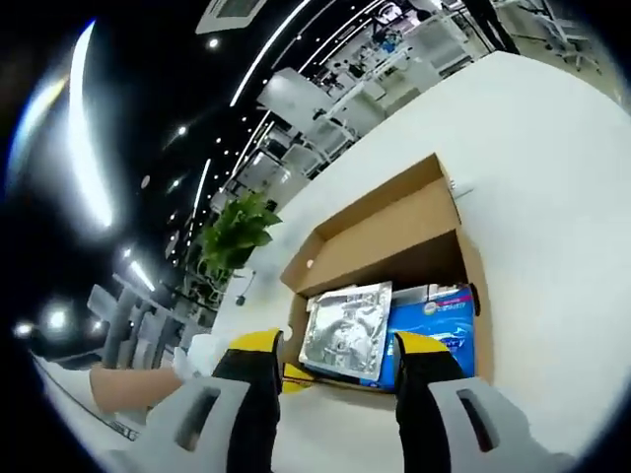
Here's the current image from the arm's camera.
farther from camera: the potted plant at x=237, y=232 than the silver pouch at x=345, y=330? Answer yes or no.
Yes.
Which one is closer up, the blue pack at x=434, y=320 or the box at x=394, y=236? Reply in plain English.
Looking at the blue pack at x=434, y=320 and the box at x=394, y=236, the camera sits closer to the blue pack.
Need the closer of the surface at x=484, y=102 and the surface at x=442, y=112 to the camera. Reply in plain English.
Measured from the camera, the closer of the surface at x=484, y=102 and the surface at x=442, y=112 is the surface at x=484, y=102.
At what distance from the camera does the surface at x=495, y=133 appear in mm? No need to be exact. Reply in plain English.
The camera depth at the surface at x=495, y=133 is 268 mm.
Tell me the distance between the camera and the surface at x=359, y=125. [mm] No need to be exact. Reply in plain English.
The surface at x=359, y=125 appears at a camera distance of 2660 mm.
